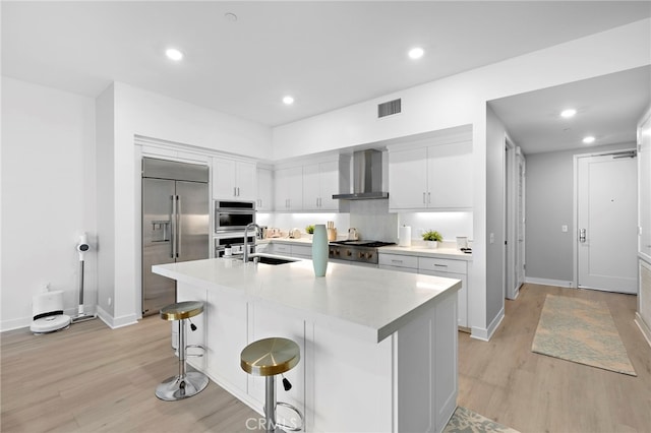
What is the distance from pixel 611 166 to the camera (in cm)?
521

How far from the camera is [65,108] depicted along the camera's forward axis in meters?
3.96

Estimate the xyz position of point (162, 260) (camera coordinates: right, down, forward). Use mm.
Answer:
(-2200, 596, 4094)

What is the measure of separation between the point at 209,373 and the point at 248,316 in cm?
82

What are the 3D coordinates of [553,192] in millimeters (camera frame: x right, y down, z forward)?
(4343, -455, 5777)

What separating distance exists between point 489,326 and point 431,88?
2.83 metres

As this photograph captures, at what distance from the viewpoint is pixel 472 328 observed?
11.1ft

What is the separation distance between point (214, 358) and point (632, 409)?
3058 mm

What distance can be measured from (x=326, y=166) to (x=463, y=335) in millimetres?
3240

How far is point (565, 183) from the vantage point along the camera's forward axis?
5.65 m

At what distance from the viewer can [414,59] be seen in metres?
3.12

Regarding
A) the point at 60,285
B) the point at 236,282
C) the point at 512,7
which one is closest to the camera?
the point at 236,282

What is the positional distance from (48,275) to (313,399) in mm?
4046

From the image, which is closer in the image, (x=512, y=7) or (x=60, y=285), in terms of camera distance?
(x=512, y=7)

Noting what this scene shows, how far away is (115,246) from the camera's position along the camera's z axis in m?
3.68

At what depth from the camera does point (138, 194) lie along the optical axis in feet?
12.9

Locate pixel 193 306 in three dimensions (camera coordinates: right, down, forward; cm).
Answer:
(-101, 69, 232)

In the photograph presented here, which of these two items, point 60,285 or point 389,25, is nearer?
point 389,25

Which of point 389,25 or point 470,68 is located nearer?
point 389,25

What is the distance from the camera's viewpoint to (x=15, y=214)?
360 centimetres

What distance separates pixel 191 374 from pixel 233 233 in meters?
2.74

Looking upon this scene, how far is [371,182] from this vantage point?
4.72m

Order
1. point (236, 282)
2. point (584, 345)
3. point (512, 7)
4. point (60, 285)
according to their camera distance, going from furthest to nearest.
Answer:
point (60, 285) → point (584, 345) → point (512, 7) → point (236, 282)
